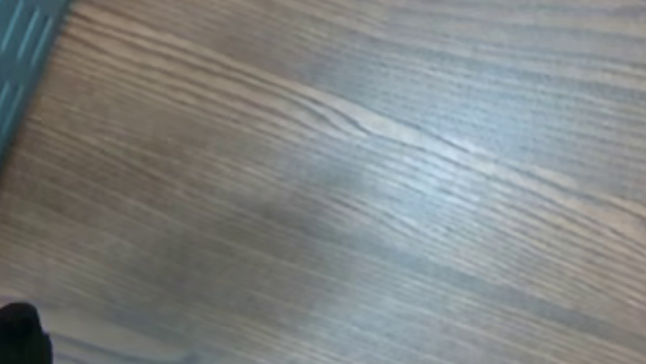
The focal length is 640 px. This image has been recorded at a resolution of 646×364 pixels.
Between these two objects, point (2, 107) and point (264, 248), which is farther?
point (264, 248)

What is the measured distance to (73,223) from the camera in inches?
14.45

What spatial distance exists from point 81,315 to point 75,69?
137 millimetres

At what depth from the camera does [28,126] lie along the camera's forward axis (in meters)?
0.364

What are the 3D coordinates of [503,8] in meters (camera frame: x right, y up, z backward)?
(0.109, 0.104, -0.372)

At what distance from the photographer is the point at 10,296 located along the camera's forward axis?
36.7 centimetres

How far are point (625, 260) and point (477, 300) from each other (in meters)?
0.093

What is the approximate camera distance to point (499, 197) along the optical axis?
376mm

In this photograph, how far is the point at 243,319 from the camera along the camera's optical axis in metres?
0.372

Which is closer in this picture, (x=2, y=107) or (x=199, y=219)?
(x=2, y=107)

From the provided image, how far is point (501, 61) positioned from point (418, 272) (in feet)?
0.439

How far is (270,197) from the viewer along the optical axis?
1.215 feet

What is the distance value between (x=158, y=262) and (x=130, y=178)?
1.96 inches

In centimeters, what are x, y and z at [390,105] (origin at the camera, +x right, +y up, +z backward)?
(4.0, 4.5, -37.1)

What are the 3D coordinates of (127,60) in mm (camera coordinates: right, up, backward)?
(-111, 70, -365)

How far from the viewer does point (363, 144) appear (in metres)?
0.371

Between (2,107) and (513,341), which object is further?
(513,341)

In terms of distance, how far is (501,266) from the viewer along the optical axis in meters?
0.377

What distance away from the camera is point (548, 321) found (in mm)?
379

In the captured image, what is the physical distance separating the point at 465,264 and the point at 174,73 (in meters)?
0.201

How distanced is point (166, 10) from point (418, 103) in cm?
15.5
